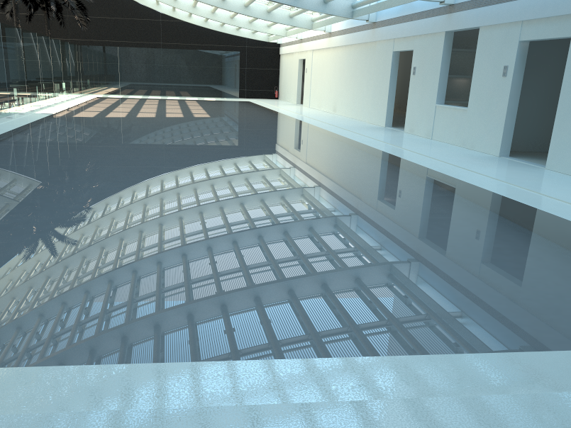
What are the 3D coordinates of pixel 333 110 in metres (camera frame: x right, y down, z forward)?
(2.03, -4.32, 27.50)

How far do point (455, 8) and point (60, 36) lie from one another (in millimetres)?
28125

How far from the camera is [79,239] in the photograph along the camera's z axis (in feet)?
19.2

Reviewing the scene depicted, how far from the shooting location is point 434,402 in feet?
9.76

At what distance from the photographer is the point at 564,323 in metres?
4.27

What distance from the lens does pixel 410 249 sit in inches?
237

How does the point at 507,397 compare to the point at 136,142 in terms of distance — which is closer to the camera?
the point at 507,397

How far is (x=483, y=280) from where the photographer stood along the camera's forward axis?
5.15m

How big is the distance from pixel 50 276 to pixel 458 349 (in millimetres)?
3088

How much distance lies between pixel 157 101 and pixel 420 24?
18105 millimetres

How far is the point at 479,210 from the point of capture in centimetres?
808

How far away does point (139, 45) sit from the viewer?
127 feet

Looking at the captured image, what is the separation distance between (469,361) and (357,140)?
43.6ft

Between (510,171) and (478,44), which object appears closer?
(510,171)

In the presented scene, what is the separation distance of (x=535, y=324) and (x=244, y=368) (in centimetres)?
213

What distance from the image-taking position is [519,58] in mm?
13394

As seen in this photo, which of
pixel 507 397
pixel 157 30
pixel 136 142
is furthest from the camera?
pixel 157 30

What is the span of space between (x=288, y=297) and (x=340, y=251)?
55.9 inches

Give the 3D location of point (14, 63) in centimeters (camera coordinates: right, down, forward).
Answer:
(-883, -485, 2087)

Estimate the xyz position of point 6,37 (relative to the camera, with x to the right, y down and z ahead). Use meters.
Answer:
(-8.67, -5.43, 20.04)

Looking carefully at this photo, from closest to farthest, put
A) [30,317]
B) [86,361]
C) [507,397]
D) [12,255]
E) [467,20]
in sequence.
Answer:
[507,397]
[86,361]
[30,317]
[12,255]
[467,20]

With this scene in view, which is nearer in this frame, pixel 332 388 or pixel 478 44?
pixel 332 388

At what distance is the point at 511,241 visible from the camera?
655cm
